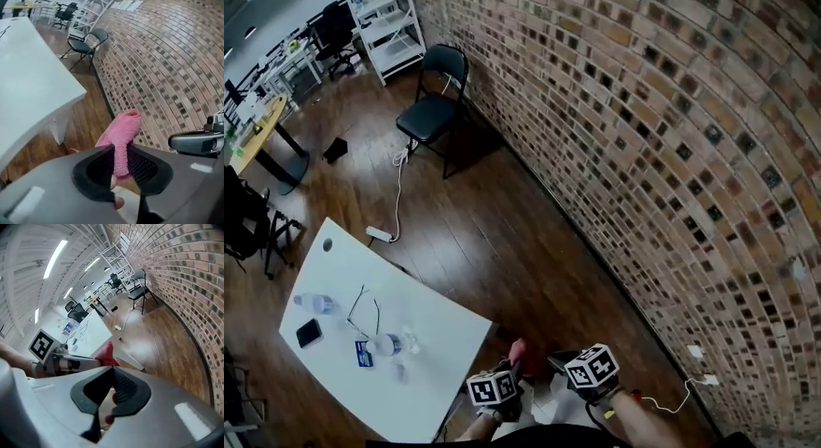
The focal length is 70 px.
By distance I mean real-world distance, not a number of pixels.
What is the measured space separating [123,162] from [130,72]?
935mm

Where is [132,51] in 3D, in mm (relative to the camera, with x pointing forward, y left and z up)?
(751, -248, 744)

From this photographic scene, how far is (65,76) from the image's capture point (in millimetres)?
149

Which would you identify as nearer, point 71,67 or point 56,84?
point 56,84

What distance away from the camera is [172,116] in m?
0.546

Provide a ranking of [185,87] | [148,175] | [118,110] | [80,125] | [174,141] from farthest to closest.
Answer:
[118,110], [80,125], [185,87], [174,141], [148,175]

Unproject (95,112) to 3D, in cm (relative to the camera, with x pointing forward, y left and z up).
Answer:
(106.8, 22.8, -0.1)

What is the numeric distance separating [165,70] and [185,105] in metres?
0.359

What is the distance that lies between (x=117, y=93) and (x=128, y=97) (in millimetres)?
205

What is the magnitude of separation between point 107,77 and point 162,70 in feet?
2.730

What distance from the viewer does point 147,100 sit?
71.3cm

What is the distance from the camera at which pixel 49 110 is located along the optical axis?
0.108 m

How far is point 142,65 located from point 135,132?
2.799ft

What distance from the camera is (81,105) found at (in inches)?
38.88

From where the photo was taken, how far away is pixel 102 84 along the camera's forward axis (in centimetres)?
128.4

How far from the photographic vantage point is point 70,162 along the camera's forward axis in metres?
0.054

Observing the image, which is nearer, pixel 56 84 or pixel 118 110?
pixel 56 84

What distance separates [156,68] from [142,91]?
0.286 m

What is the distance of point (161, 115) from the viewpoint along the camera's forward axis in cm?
62.1

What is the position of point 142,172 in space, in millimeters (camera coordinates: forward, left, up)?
(65, -31, -65)

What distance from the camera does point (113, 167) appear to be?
3.82 inches

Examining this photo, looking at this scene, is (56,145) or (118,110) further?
(118,110)

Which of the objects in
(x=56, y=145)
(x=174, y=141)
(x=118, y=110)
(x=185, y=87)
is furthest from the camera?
(x=118, y=110)
